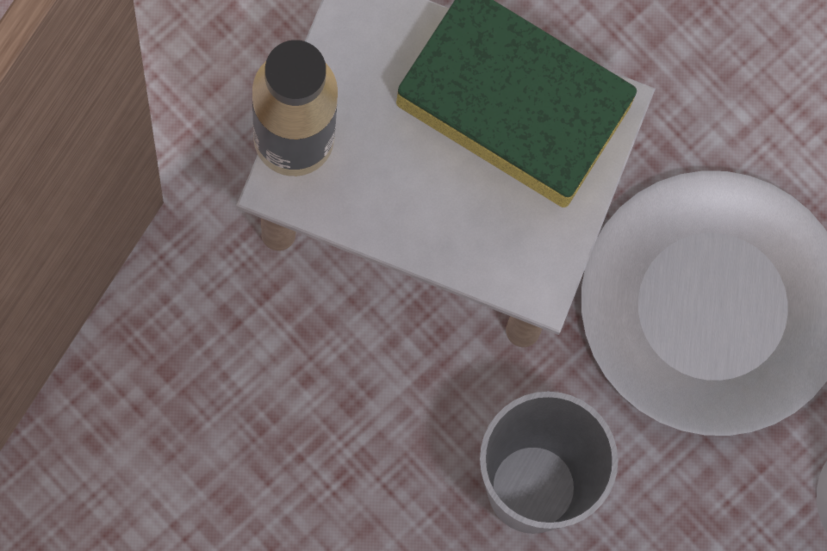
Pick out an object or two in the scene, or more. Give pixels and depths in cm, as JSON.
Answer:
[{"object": "sponge", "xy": [516, 97], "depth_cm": 168.5}, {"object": "bottle", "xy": [295, 109], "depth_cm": 159.3}]

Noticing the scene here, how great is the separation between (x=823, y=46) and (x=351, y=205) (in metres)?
0.312

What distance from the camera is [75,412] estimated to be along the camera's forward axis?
1772 millimetres

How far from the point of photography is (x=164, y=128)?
71.14 inches

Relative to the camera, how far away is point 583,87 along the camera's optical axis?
5.536 ft

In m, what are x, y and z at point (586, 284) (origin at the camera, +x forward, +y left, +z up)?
(1.782, -0.095, -0.005)

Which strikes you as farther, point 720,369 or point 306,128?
point 720,369

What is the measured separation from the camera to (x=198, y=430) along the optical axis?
5.816 feet

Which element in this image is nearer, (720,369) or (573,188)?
(573,188)

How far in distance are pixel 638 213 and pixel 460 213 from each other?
5.36 inches

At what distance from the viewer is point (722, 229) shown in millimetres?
1803

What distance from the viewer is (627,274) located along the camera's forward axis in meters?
1.792

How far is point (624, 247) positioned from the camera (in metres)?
1.792

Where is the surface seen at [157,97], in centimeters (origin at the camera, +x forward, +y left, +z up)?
(181.0, 14.4, 10.0)

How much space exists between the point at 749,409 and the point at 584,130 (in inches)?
7.88

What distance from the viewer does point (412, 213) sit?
1701 mm

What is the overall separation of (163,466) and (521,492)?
197 millimetres

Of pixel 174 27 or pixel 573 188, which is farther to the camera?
pixel 174 27
